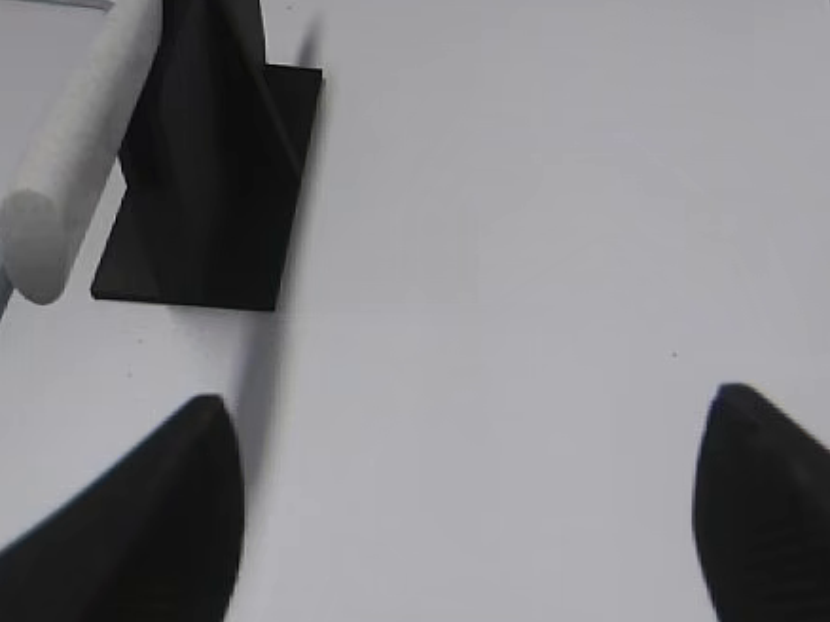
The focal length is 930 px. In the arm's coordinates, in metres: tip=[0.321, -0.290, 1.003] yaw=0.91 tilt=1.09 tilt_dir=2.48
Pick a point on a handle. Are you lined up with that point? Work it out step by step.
Handle: pixel (86, 133)
Going straight down, the gripper lands: below the image
Error right in the image ≈ -0.107 m
Error up in the image ≈ 0.143 m
Image right, in the arm's axes = (cos(yaw), sin(yaw)) = (cos(0.91), sin(0.91)) = (0.614, 0.790)
Image up, in the arm's axes = (-sin(yaw), cos(yaw)) = (-0.790, 0.614)
Move = error right * image right + error up * image up = -0.107 * (0.614, 0.790) + 0.143 * (-0.790, 0.614) = (-0.179, 0.003) m
New position = tip + move = (0.321, -0.290) + (-0.179, 0.003) = (0.142, -0.287) m
Distance to move = sqrt((-0.179)^2 + 0.003^2) = 0.179 m
Lined up (within 0.02 m)? 0.179 >= 0.02, so no
